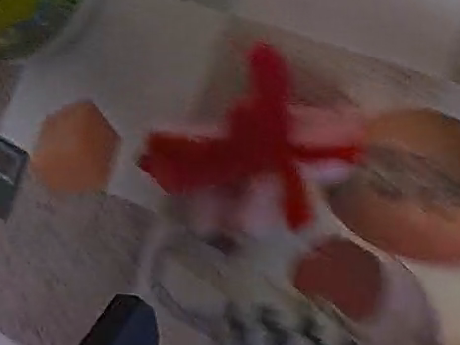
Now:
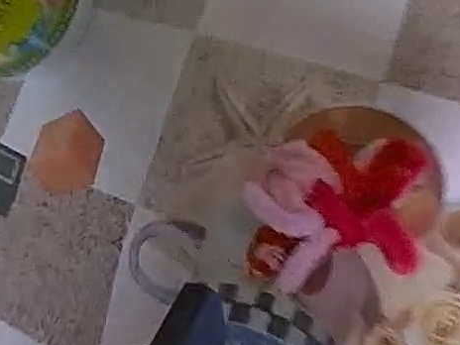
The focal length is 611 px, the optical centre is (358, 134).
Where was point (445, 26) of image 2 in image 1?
out of view
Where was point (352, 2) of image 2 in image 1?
out of view
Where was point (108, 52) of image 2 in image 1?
[123, 32]
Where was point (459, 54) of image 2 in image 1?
out of view
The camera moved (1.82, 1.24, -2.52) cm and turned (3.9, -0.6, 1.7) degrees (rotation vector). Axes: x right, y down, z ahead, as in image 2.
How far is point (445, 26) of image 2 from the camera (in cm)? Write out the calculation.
Match in image 1: out of view, so can't triangulate
Depth ≈ 19.0 cm
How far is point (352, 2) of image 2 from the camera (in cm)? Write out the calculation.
Match in image 1: out of view, so can't triangulate
Depth ≈ 19.6 cm
